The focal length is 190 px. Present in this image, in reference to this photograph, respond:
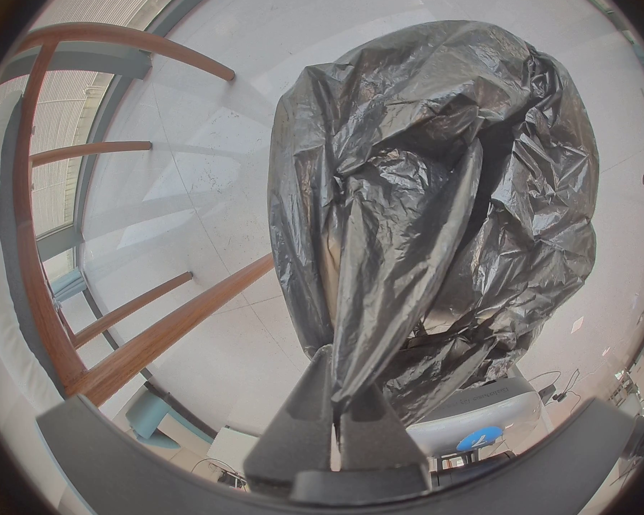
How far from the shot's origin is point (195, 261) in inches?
19.65

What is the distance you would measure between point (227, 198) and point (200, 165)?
0.354 ft

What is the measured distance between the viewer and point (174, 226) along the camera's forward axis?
0.461 metres

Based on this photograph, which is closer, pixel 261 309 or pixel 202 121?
pixel 202 121

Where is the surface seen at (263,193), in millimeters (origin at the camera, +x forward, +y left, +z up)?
(374, 124, 135)

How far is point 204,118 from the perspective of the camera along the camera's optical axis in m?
0.318

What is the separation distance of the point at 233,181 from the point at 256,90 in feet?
0.649

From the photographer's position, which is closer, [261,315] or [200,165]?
[200,165]

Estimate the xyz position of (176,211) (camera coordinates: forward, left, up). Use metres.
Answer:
(0.438, 0.409, 0.127)

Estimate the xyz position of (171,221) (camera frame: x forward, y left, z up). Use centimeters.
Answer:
(45.5, 44.1, 10.3)

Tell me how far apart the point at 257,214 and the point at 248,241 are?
74 mm

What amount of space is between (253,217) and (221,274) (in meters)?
0.207

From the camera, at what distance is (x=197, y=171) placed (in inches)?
14.83

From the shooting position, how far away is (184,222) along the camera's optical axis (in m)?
0.449

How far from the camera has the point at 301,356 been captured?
54.7 cm

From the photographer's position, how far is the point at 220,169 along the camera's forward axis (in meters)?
0.365

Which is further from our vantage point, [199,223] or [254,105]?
[199,223]

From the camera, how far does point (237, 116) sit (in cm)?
30.8

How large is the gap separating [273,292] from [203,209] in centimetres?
27.6

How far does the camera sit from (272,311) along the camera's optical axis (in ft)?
1.616

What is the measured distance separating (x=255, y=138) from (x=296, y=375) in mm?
718
